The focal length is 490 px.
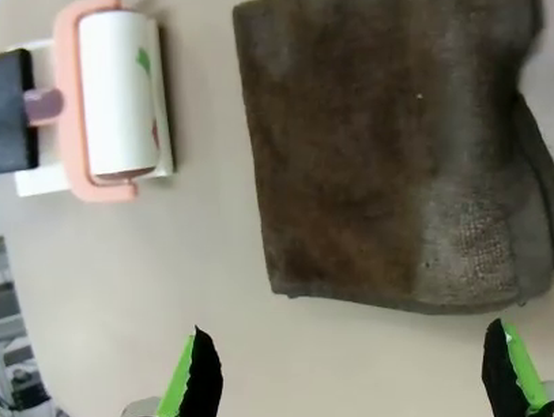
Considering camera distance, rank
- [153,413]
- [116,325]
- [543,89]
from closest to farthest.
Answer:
[153,413] < [543,89] < [116,325]

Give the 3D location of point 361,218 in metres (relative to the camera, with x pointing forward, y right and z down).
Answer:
(0.232, 0.040, 0.005)

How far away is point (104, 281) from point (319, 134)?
0.992 ft

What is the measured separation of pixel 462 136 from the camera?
0.605 ft

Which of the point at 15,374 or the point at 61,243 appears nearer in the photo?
the point at 61,243

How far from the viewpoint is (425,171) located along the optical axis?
20.2cm

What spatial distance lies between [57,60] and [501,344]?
1.042ft

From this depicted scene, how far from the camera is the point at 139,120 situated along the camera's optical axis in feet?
1.009

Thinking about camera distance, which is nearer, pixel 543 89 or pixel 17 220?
pixel 543 89

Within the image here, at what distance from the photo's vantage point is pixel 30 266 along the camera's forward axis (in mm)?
609

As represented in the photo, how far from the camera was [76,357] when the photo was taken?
555mm

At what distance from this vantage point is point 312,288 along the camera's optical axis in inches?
10.30

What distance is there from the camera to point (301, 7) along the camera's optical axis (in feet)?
0.773

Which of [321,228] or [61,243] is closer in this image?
[321,228]

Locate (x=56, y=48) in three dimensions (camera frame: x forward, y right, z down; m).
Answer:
(0.311, -0.156, -0.109)

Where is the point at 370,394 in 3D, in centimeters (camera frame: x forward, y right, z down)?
(26.5, 5.1, 10.6)

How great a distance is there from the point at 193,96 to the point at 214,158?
45 mm

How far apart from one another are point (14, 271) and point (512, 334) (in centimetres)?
72.3

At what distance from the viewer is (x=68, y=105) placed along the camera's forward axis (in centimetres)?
31.0

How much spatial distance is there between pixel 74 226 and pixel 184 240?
0.192m

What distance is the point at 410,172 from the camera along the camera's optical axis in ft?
0.684

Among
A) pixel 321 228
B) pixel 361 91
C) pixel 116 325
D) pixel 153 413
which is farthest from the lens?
pixel 116 325

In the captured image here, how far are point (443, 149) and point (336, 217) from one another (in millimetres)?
69
